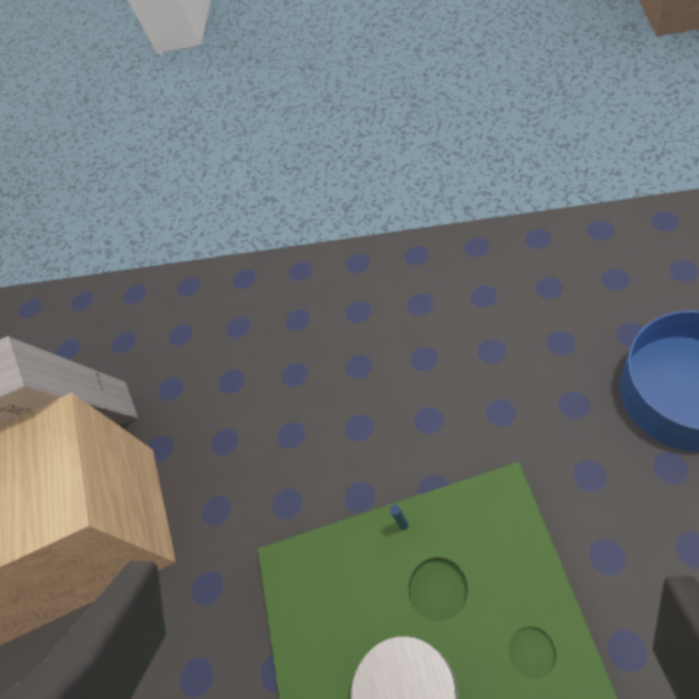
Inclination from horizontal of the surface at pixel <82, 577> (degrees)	90 degrees
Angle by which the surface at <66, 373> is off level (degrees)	90 degrees
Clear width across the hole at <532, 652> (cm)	2.1 cm
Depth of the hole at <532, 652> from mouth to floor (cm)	0.4 cm
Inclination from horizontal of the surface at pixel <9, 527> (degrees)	0 degrees
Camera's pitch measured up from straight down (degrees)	34 degrees
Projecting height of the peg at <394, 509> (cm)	2.9 cm
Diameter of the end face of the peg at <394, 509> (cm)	0.5 cm
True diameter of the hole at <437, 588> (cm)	3.0 cm
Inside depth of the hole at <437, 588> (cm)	0.7 cm
